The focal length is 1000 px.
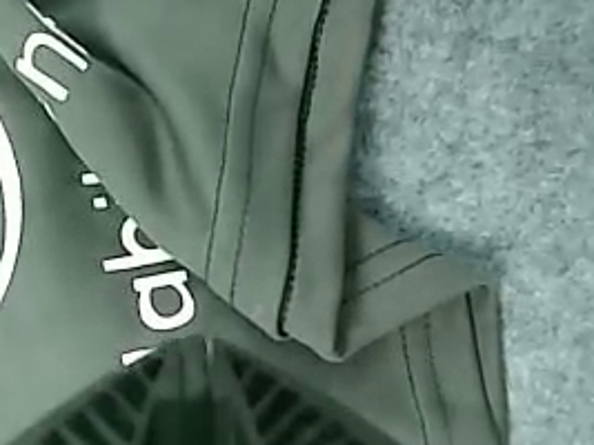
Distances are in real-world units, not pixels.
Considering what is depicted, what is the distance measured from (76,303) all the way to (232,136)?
0.052 meters

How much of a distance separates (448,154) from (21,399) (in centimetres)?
11.9

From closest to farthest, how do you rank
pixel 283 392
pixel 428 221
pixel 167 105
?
pixel 283 392 → pixel 167 105 → pixel 428 221

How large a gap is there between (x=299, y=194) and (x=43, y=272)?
61 mm

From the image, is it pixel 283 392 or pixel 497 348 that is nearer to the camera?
pixel 283 392

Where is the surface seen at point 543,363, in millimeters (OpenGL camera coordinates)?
(63, -36, -258)

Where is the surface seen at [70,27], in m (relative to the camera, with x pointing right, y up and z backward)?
(-0.054, 0.047, -0.237)

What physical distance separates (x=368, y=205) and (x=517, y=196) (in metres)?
0.037

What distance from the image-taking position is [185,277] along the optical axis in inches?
9.20

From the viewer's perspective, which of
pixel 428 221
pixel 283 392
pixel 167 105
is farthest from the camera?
pixel 428 221

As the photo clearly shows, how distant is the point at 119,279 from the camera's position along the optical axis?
0.231 metres

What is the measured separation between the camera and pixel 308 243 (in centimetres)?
22.6

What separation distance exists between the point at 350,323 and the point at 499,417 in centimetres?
4.9

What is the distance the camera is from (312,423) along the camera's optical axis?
111 mm

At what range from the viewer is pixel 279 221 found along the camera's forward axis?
223mm

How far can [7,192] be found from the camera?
0.744ft

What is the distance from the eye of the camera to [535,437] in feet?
0.856

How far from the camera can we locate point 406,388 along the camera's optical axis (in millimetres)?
254

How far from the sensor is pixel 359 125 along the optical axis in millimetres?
251

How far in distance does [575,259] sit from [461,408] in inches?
1.85

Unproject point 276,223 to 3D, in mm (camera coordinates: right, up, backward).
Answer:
(-4, 0, -222)
